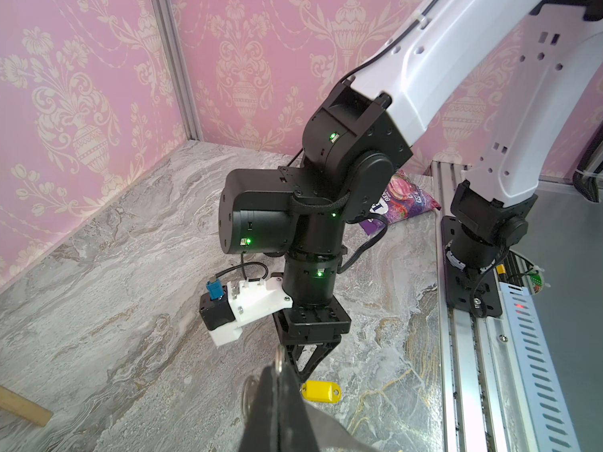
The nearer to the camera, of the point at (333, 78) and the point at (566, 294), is the point at (566, 294).
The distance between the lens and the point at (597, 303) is 17 in.
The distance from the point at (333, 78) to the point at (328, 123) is 20 in.
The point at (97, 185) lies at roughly 24 in from the camera.
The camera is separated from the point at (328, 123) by 9 in.
